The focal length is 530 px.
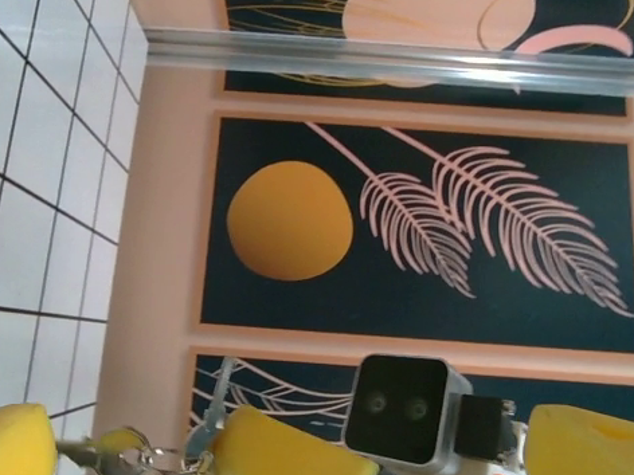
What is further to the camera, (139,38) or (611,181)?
(611,181)

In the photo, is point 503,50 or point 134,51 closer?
point 134,51

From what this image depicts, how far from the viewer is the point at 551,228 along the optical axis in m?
0.785

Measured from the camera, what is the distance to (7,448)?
0.252ft

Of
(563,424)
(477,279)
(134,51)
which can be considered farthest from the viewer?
(477,279)

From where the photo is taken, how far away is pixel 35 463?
86 mm

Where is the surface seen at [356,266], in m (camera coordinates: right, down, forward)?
(0.055, 0.041, 0.758)

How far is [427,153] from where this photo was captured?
79.6cm

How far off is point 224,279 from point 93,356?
0.202m

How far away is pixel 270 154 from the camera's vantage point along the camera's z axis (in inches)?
30.78

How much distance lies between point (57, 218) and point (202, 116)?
1.129ft

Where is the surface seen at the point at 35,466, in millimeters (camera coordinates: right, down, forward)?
(-47, 39, 86)

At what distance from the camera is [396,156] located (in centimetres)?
79.3

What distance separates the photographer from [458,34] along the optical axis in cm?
76.3

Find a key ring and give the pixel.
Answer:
[157,459]

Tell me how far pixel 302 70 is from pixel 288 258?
286mm

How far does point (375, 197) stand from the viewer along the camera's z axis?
77.9cm

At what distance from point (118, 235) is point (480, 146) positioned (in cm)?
53.7
